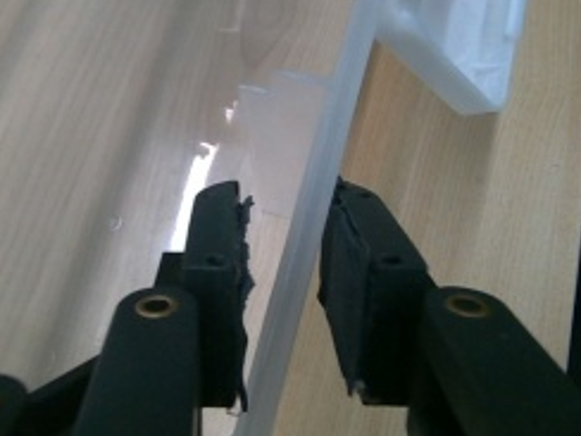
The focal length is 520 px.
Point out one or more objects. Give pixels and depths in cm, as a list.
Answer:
- latch (460,5): 14.8 cm

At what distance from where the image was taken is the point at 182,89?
20.4 cm

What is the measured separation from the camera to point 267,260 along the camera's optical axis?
18.6 centimetres

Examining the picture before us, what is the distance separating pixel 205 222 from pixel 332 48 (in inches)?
5.57

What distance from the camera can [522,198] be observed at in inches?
7.64

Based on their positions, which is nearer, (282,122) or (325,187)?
(325,187)

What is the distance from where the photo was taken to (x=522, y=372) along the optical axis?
63mm

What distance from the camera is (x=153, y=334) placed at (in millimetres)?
66

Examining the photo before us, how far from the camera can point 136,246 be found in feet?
0.61

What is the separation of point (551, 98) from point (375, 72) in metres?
0.07

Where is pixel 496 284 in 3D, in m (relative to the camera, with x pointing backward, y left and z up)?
(-0.186, -0.069, -0.022)

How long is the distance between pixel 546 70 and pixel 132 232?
0.558 feet

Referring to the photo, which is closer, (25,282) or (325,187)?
(325,187)

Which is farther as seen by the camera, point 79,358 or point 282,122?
point 282,122

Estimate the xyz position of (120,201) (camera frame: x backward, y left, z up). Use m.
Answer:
(-0.191, 0.065, 0.006)

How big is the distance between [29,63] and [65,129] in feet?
0.12

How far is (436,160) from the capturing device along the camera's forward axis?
0.20 metres

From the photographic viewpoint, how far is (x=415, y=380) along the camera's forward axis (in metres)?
0.08
